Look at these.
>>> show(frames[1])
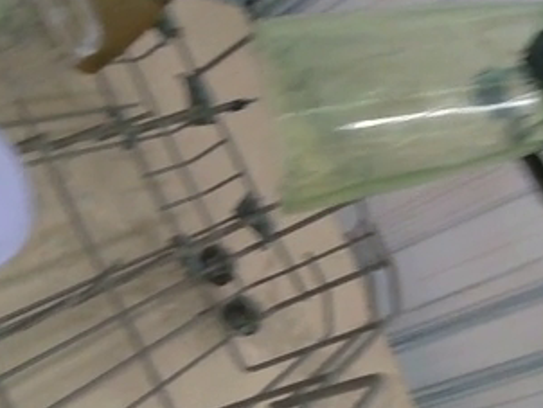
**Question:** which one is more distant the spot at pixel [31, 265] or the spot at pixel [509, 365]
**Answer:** The spot at pixel [509, 365].

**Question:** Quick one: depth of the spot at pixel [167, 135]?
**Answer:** 64.0 cm.

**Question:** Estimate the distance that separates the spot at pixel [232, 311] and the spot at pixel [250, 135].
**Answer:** 23.9 cm.

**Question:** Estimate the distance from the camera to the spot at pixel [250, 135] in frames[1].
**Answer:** 76.4 cm.

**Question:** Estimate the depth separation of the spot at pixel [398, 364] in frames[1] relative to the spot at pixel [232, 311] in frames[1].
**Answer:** 28.9 cm.

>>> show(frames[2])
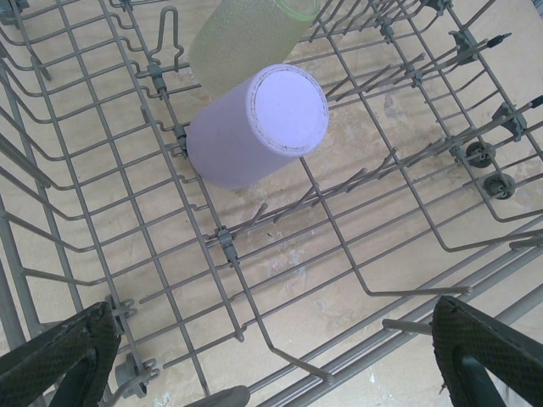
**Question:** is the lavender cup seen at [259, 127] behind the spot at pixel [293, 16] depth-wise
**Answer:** No.

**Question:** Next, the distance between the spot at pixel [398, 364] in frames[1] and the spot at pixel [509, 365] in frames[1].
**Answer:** 13.6 cm.

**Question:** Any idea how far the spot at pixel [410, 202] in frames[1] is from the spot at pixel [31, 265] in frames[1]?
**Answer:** 51.9 cm.

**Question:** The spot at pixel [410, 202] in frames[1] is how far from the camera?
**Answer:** 86.0 cm.

